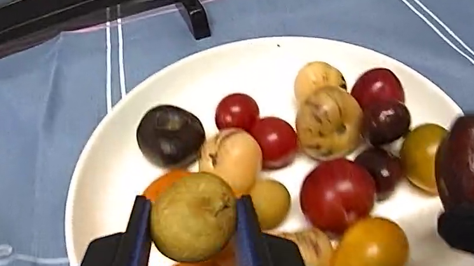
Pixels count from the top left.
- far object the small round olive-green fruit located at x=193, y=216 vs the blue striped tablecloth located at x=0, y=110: the blue striped tablecloth
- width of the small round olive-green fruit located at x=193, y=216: 25 millimeters
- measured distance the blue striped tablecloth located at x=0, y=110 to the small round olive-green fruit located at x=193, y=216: 299 millimeters
